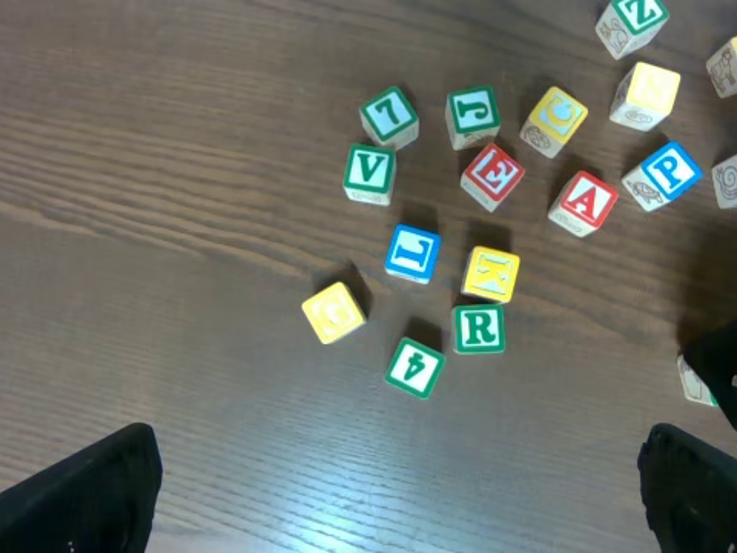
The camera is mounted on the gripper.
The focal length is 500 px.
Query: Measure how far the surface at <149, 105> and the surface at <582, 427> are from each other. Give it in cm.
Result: 38.6 cm
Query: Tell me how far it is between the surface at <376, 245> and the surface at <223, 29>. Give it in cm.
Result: 20.2 cm
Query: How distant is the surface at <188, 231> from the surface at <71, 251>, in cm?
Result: 8.7 cm
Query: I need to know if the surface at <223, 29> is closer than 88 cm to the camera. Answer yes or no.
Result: yes
